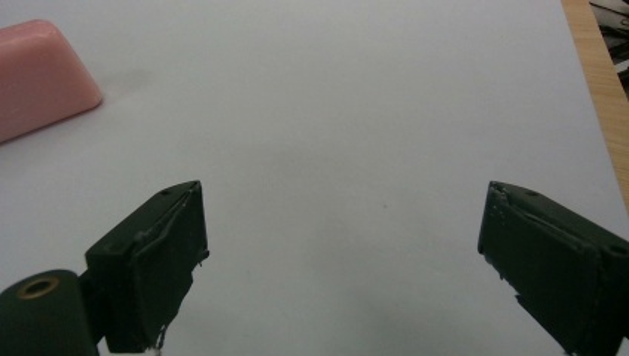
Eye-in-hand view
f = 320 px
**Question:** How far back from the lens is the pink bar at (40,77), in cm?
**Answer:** It's 18.4 cm away.

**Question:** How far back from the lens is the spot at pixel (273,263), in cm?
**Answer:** It's 14.9 cm away.

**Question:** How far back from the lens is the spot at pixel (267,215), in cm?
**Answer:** It's 16.4 cm away.

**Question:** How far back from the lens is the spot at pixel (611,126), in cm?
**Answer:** It's 20.8 cm away.

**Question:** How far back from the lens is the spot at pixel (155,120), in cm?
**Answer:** It's 20.5 cm away.

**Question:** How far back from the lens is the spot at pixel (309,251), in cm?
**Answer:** It's 15.2 cm away.

